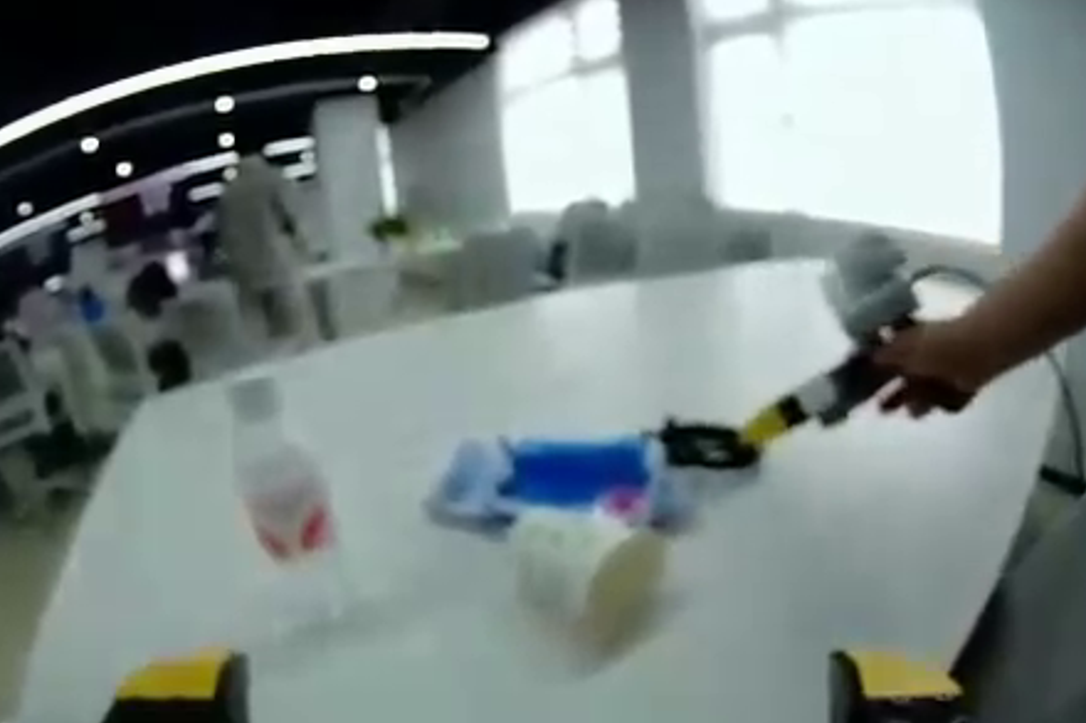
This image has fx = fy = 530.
<question>State whether the bottle lies to the right or left of the white paper cup as seen in the image.</question>
<answer>left</answer>
<question>Is the white paper cup narrow enough to fit in the gripper, which opens to 4.7 cm? True or false?</question>
<answer>false</answer>
